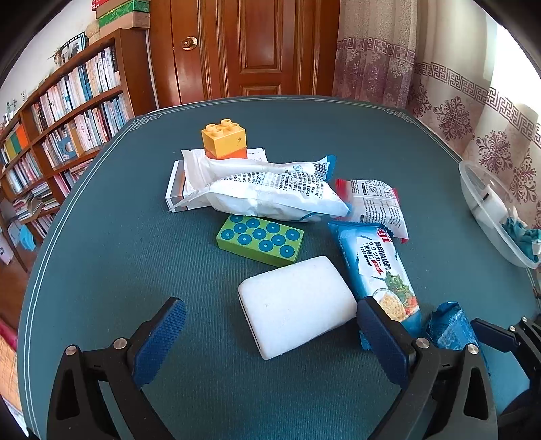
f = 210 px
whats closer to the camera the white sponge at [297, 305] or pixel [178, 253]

white sponge at [297, 305]

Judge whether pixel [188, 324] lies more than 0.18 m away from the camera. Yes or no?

No.

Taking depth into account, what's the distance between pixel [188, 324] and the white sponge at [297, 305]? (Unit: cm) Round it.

8

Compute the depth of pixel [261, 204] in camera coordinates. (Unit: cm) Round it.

15

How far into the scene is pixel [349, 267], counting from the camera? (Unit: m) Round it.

0.13

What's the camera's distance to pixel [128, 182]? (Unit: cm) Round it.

22

